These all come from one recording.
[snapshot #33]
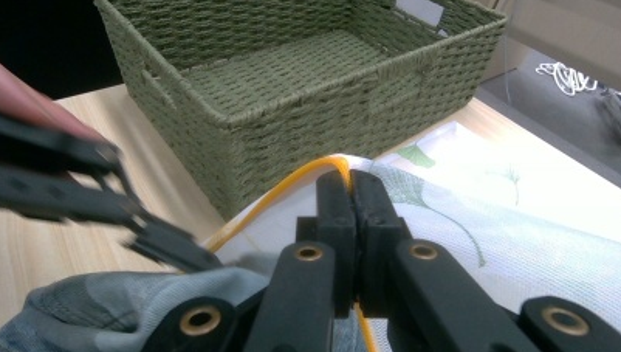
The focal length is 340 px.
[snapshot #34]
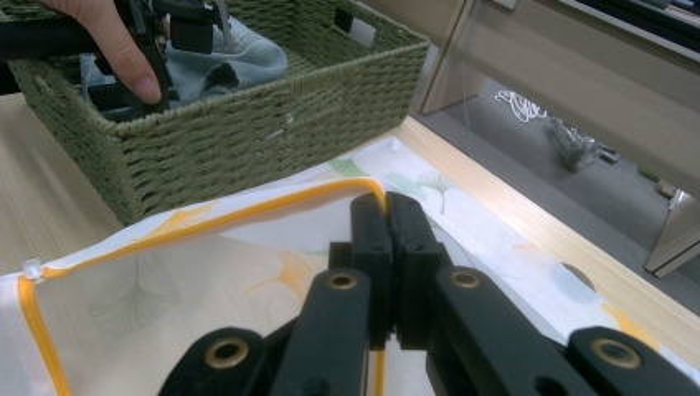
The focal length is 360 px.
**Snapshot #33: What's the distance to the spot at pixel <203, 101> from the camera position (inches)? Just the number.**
8.6

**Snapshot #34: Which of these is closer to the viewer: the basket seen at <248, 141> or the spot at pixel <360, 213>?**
spot at pixel <360, 213>

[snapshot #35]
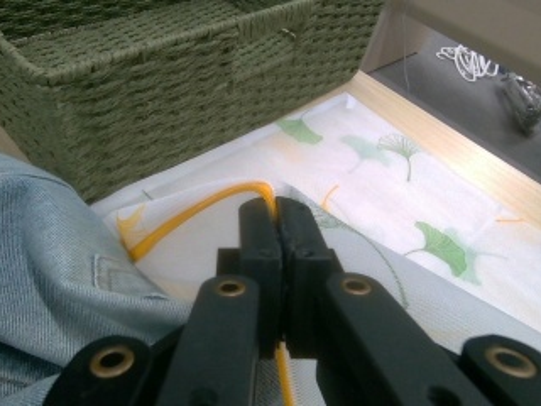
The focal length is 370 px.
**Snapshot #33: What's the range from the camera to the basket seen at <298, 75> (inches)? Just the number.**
18.3

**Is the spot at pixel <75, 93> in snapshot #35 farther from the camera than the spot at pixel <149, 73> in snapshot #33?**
No.

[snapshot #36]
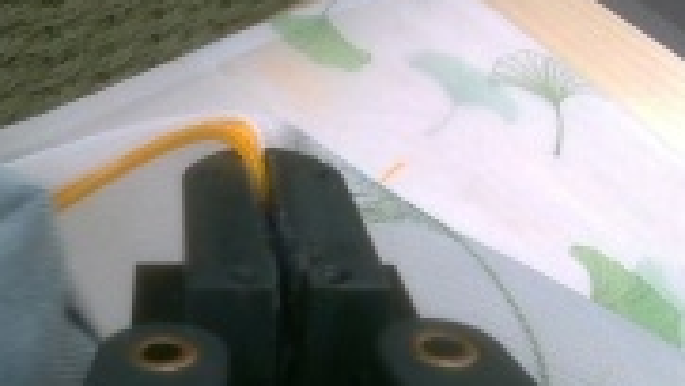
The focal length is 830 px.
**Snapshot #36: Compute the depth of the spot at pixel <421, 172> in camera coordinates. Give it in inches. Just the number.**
14.0

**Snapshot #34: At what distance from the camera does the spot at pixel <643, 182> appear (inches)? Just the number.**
75.0

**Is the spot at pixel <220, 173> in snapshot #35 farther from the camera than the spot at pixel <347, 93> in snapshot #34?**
No.

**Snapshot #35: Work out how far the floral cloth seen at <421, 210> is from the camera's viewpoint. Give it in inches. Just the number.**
13.7

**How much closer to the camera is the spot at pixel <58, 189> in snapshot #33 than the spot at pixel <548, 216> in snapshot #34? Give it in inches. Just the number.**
12.9

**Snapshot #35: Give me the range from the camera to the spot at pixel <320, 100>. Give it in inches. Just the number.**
16.8

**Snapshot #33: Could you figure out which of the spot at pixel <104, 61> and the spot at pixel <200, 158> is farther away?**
spot at pixel <104, 61>

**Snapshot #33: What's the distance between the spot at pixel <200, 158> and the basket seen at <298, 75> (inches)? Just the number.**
9.2

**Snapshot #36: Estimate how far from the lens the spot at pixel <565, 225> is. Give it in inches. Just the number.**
14.3

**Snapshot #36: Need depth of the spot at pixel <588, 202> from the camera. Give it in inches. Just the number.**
14.8

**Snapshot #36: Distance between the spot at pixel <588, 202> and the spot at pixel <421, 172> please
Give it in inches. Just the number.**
2.9

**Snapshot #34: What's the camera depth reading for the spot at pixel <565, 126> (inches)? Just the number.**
76.3

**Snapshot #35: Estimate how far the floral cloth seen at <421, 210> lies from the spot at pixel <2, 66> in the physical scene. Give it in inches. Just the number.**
13.5

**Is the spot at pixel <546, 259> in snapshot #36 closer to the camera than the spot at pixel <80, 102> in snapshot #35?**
No.

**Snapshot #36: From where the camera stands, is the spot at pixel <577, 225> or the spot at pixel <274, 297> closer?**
spot at pixel <274, 297>

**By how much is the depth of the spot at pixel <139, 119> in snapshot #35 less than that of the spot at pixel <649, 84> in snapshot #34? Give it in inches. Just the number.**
37.9

